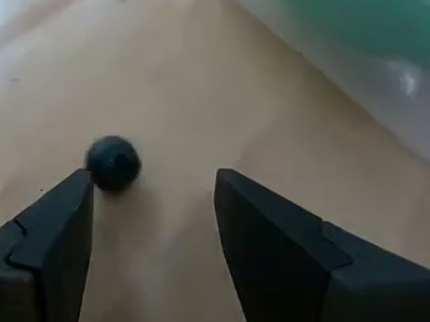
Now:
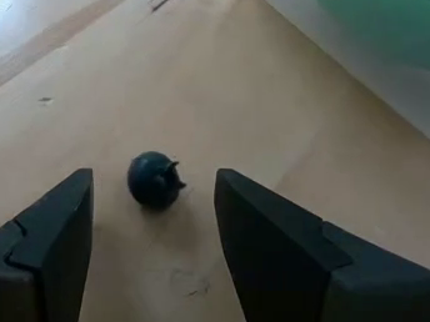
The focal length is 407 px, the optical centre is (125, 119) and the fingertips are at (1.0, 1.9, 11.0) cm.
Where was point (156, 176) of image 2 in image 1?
[117, 161]
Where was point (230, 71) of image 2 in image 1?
[193, 59]
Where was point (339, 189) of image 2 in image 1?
[293, 169]
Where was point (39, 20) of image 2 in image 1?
[11, 6]
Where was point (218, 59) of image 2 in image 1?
[181, 47]
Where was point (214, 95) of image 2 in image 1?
[176, 81]
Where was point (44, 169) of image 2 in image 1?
[12, 150]
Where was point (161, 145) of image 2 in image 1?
[123, 128]
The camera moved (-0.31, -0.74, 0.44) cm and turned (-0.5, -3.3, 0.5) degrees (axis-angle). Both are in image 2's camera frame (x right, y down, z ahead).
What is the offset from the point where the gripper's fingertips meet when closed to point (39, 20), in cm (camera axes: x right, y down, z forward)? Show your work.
Match in image 1: (11, 6)
Lens distortion: small
With the camera's turn undone = (11, 6) rotated by (0.5, 3.3, -0.5) degrees = (35, 5)
Parallax in y = 5 - 20 = -15 px
Pixels from centre = 5 - 119 = -114 px
Depth = (focal length * move down - pixels from centre * move ahead) / parallax = (407 * (-0.74) - (-114) * 0.44) / (-15) = (-301.18 - (-50.16)) / (-15) = -251.02 / (-15) = 16.7 cm
Right of the camera = (x - centre x) * depth / focal length = (39 - 125) * 16.7 / 407 = -3.5 cm
Down from the camera = (y - centre y) * depth / focal length = (20 - 119) * 16.7 / 407 = -4.1 cm
From the fingertips = (right, down, depth) - fingertips = (-3.5, -4.1, 16.7) - (1.0, 1.9, 11.0) = (-4.5, -6.0, 5.7) cm
Would the fingertips close on that exact spot? no
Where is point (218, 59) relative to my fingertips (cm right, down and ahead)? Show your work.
Match in image 1: (181, 47)
Lens distortion: small
With the camera's turn undone = (181, 47) rotated by (0.5, 3.3, -0.5) degrees = (205, 42)
Parallax in y = 42 - 59 = -17 px
Pixels from centre = 42 - 119 = -77 px
Depth = (focal length * move down - pixels from centre * move ahead) / parallax = (407 * (-0.74) - (-77) * 0.44) / (-17) = (-301.18 - (-33.88)) / (-17) = -267.3 / (-17) = 15.7 cm
Right of the camera = (x - centre x) * depth / focal length = (218 - 125) * 15.7 / 407 = 3.6 cm
Down from the camera = (y - centre y) * depth / focal length = (59 - 119) * 15.7 / 407 = -2.3 cm
From the fingertips = (right, down, depth) - fingertips = (3.6, -2.3, 15.7) - (1.0, 1.9, 11.0) = (2.6, -4.2, 4.7) cm
Would the fingertips close on that exact spot? no
